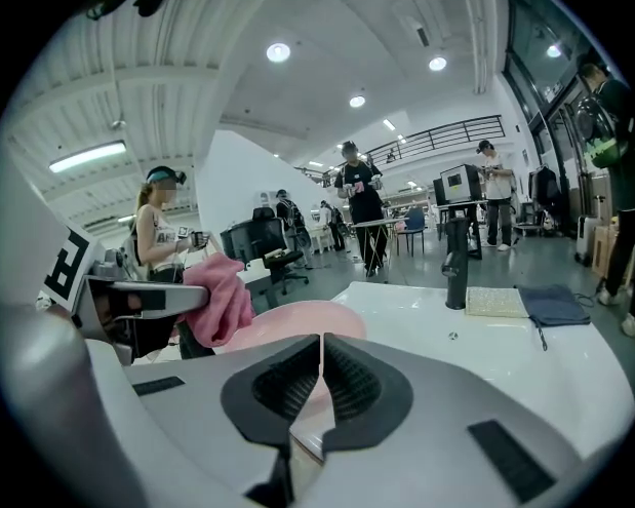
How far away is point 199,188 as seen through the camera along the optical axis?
2.144 metres

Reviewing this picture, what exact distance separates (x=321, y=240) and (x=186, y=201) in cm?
398.9

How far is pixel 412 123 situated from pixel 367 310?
6219 mm

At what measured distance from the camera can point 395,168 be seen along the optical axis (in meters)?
4.679

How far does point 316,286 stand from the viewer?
1981mm

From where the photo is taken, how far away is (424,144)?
12.849 feet

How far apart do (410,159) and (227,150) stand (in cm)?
526.5

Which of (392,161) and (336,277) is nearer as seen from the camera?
(336,277)

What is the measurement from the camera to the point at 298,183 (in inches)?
164.99

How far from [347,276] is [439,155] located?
16.494 feet

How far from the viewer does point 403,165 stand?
4474mm

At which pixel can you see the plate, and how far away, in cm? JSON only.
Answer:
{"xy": [299, 324], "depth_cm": 33.8}

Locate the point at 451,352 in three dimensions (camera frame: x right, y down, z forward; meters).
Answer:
(0.227, 0.166, 0.183)

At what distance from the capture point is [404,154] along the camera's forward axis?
14.530 ft

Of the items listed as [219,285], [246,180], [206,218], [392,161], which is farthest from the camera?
[392,161]

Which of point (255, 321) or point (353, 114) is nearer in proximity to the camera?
point (255, 321)

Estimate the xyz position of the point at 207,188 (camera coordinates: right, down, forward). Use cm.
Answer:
(-188.6, -113.5, 225.9)

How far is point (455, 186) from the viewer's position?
1551 millimetres

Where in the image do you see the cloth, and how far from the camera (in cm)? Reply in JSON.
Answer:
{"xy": [223, 299], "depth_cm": 16.5}
